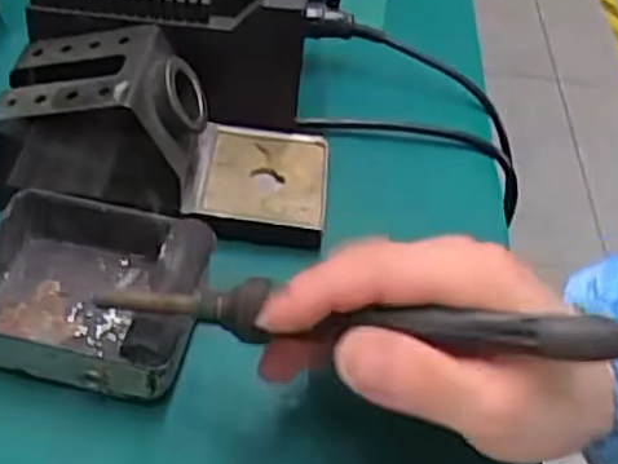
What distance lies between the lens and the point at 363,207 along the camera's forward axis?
54.1 centimetres

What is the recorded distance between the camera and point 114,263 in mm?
368

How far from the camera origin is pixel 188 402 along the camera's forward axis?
0.331 m

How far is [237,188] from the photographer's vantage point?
1.306ft

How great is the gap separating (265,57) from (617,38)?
1.790 metres

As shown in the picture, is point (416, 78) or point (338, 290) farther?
point (416, 78)

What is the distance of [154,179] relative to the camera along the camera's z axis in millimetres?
411

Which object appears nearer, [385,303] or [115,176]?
[385,303]

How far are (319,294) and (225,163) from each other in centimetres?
16.0

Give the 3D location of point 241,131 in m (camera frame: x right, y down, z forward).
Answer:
(-0.036, -0.054, 0.423)

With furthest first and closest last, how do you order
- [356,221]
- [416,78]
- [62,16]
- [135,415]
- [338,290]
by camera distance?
[356,221]
[416,78]
[62,16]
[135,415]
[338,290]

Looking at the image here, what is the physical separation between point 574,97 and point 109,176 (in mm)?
1625

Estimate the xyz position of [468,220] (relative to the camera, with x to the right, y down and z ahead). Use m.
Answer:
(0.108, -0.008, 0.557)

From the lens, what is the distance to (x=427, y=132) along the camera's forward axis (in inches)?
17.98

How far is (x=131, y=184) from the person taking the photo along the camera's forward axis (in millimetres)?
410

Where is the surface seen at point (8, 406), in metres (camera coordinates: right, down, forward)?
(-0.116, 0.067, 0.308)

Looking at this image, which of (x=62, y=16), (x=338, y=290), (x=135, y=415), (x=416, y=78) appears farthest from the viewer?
(x=416, y=78)

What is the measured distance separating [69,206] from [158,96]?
64 millimetres

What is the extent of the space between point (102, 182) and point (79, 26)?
0.080 meters

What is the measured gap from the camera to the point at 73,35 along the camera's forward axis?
38.8 cm

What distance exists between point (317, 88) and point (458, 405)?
0.267 meters

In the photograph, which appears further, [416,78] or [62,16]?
[416,78]

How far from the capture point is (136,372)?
12.12 inches
